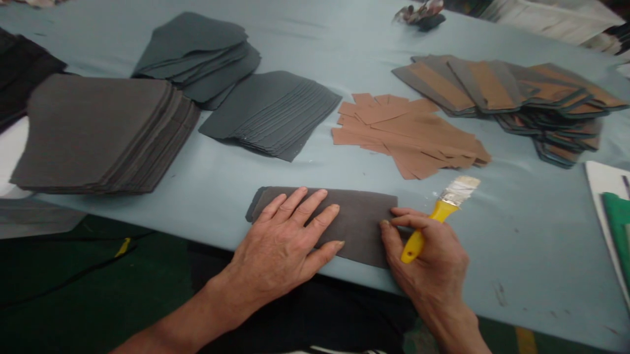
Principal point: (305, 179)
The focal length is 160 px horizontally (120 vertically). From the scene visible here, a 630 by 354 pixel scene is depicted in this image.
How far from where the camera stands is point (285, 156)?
258 millimetres

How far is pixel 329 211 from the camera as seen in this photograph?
0.684 ft

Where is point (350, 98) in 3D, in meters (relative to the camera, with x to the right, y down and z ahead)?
(0.098, -0.235, 0.341)

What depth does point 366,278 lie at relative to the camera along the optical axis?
204 millimetres

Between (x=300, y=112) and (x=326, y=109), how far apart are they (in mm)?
65

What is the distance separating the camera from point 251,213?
219mm

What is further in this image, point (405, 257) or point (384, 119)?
point (384, 119)

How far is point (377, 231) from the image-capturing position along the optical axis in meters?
0.229

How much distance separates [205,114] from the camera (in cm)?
28.1

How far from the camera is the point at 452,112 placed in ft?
1.177

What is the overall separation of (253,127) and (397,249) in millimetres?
304

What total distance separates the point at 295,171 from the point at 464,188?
22.6cm

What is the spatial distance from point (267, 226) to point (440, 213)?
0.711 ft

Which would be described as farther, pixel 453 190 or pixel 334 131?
pixel 334 131

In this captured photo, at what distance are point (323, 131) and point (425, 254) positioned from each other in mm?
278

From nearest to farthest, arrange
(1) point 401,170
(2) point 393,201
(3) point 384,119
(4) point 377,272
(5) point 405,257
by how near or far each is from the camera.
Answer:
(5) point 405,257 < (4) point 377,272 < (2) point 393,201 < (1) point 401,170 < (3) point 384,119

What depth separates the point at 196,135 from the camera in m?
0.262

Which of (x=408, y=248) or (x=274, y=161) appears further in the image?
(x=274, y=161)

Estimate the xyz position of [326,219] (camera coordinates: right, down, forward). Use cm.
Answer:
(2.7, 6.8, 19.9)

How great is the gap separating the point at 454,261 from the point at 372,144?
0.788 feet

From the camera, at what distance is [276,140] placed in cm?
25.3

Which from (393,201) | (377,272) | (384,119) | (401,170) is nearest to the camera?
(377,272)

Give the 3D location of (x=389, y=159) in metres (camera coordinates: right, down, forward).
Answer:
(0.156, -0.049, 0.289)
